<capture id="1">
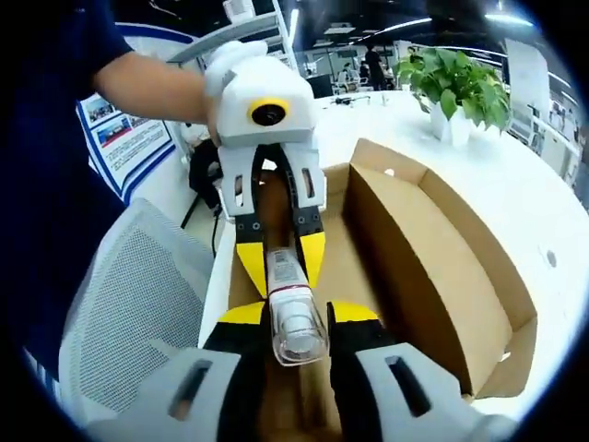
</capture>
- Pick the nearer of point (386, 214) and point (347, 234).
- Looking at point (386, 214) and point (347, 234), the camera sits closer to point (386, 214).
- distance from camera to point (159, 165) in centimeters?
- The distance from the camera to point (159, 165) is 147.7 cm.
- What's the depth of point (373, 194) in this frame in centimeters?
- The camera sees point (373, 194) at a depth of 20.1 cm.
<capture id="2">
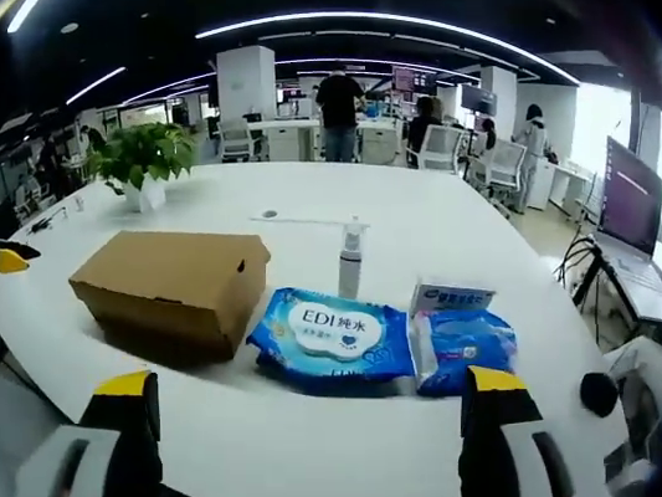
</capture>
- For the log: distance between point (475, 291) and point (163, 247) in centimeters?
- Point (475, 291) and point (163, 247) sit about 44.9 cm from each other.
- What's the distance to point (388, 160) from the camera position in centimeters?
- The z-distance from the camera to point (388, 160) is 307.8 cm.
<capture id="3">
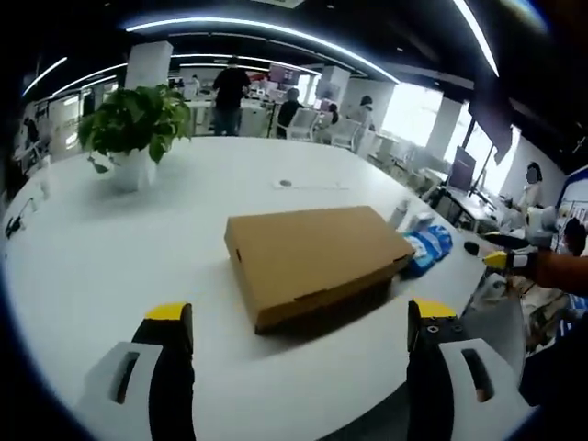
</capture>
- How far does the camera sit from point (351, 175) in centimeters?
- Point (351, 175) lies at roughly 85.9 cm from the camera.
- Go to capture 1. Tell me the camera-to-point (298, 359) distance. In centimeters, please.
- From the lens, point (298, 359) is about 8.8 cm away.
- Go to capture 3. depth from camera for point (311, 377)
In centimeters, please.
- Looking through the camera, point (311, 377) is about 19.2 cm away.
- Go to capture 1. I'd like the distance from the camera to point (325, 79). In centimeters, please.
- Seen from the camera, point (325, 79) lies at a depth of 214.6 cm.
